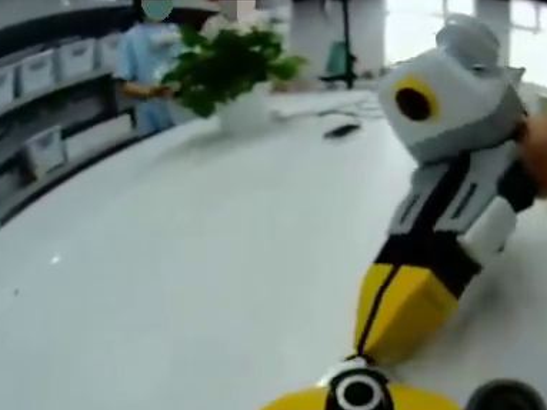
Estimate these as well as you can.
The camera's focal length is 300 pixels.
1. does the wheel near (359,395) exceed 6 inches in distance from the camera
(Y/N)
N
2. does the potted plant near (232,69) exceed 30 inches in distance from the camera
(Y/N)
N
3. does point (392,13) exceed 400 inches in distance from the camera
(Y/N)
N
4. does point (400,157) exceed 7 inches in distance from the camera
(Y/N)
Y
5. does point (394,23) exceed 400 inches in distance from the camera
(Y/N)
N
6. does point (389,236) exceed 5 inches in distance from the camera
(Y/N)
Y
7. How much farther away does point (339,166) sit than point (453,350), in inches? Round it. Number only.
11
